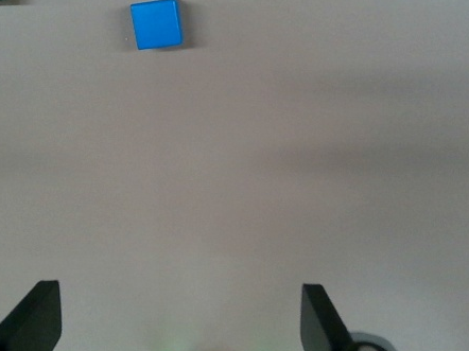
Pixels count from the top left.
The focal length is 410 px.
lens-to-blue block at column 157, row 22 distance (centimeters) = 45.0
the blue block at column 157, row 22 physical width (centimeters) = 5.2
